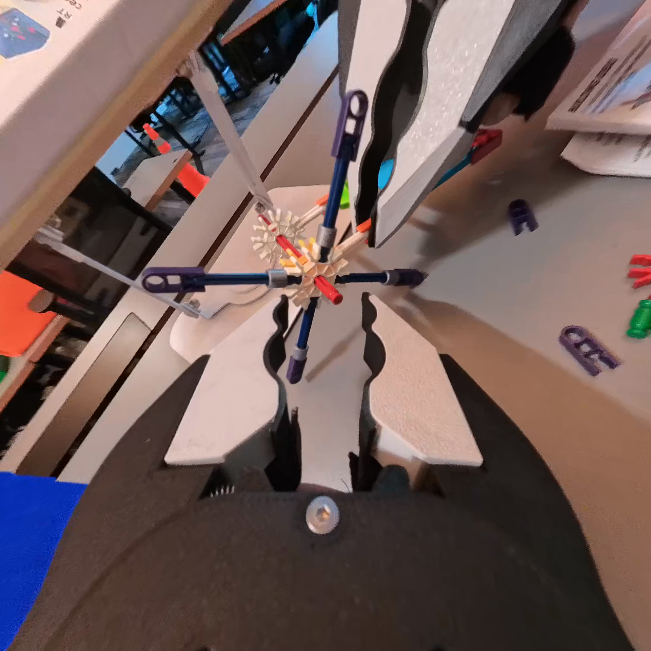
Q: which of the surface at (188, 287) and the surface at (315, 258) does the camera see from farther away
A: The surface at (315, 258)
Q: Which object lies further away from the lens, the surface at (430, 237) or the surface at (307, 40)?
A: The surface at (307, 40)
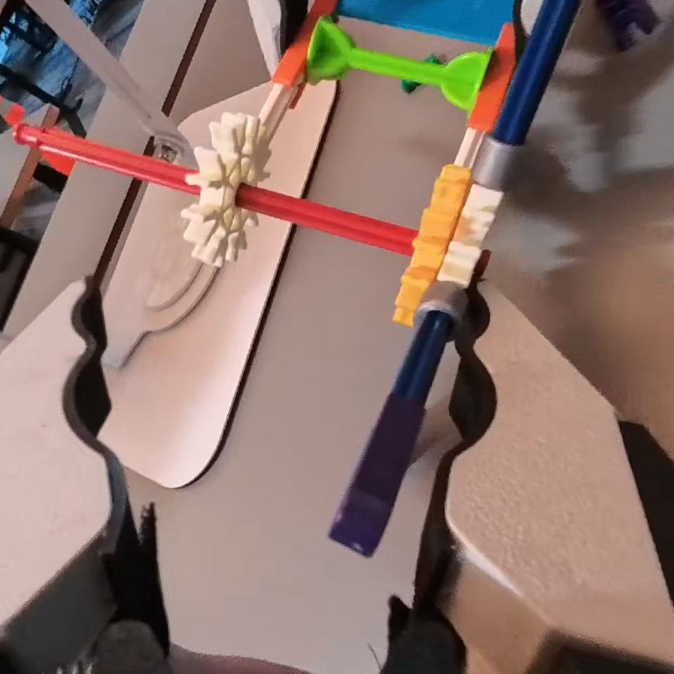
Q: which of the surface at (200, 249) and the surface at (389, 576) does the camera see from farther away
A: The surface at (389, 576)
Q: Which object lies further away from the lens, the surface at (97, 222) or the surface at (299, 297)?
A: The surface at (97, 222)
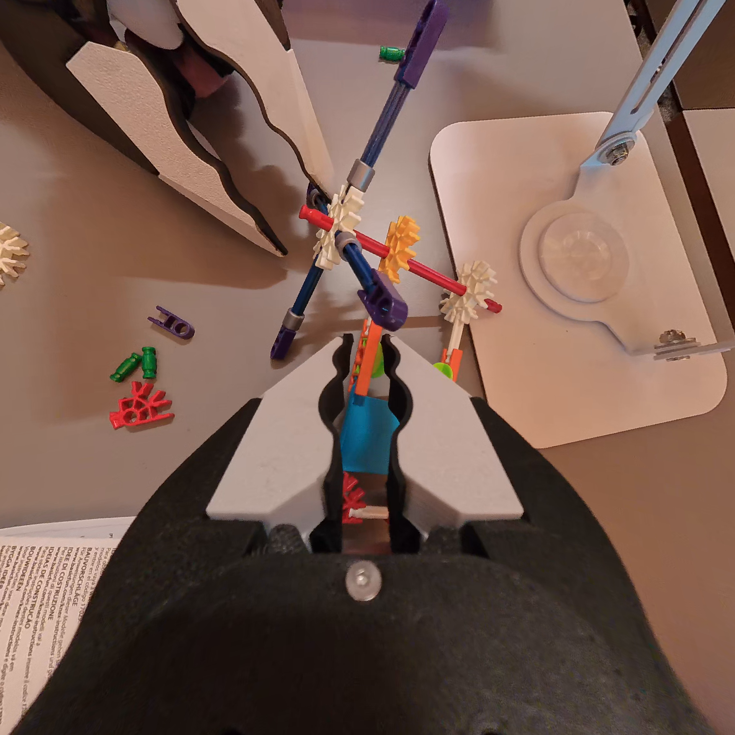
Q: which of the surface at (352, 91) and the surface at (128, 432) does the camera see from farther away
A: The surface at (352, 91)
Q: Which object lies further away from the lens, the surface at (379, 346) or the surface at (5, 150)?
A: The surface at (5, 150)
